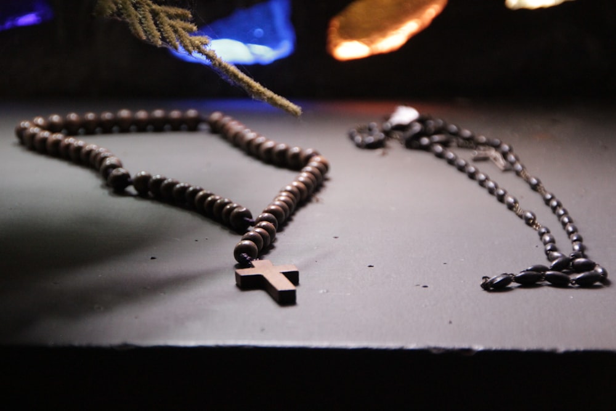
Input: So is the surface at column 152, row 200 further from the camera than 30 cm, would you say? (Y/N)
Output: Y
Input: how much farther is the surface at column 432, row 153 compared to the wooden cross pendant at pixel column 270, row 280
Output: Approximately 22.8 cm.
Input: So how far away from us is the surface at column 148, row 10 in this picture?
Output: About 50.1 cm.
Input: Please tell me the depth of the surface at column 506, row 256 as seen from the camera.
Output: It's roughly 51.2 cm from the lens.
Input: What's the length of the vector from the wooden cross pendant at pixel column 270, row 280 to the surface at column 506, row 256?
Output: 11.8 cm or so.
